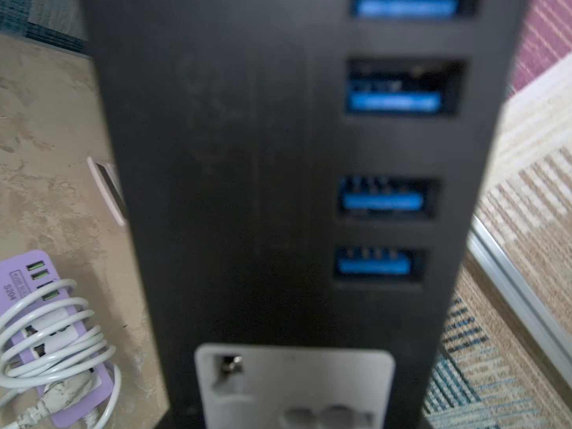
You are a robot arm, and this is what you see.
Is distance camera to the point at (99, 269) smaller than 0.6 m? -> yep
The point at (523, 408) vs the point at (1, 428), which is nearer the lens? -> The nearer one is the point at (1, 428).
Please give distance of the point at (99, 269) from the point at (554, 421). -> Roughly 0.627 m in a straight line.
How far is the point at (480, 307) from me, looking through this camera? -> Roughly 0.367 m from the viewpoint.
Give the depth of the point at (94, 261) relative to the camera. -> Roughly 0.377 m from the viewpoint.
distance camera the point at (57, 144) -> About 0.434 m from the camera.
